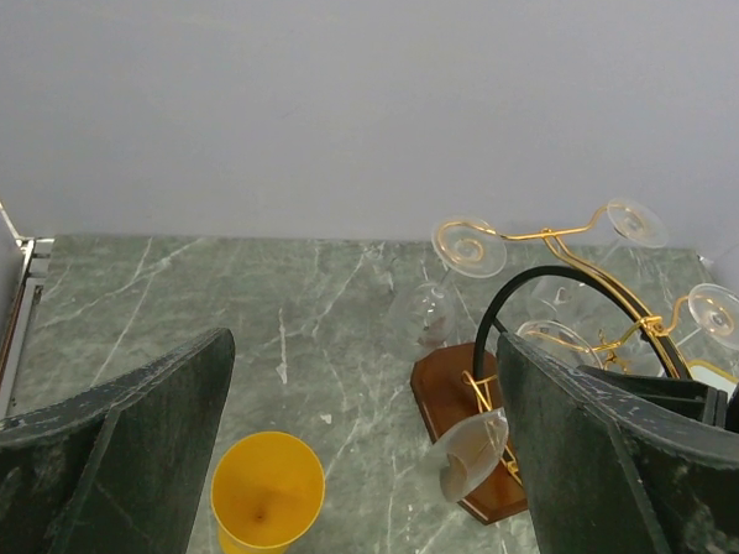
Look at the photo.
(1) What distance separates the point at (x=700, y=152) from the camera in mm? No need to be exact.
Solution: Around 707 mm.
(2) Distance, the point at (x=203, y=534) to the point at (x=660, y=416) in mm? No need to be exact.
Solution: Straight line: 495 mm.
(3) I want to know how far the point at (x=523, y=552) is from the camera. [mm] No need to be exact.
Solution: Maybe 537 mm.
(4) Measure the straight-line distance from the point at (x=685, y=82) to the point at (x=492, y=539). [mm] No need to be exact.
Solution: I get 591 mm.
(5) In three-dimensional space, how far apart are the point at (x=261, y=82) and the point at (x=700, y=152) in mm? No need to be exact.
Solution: 634 mm or so.
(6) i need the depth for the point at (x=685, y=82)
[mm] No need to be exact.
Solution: It's 589 mm away.
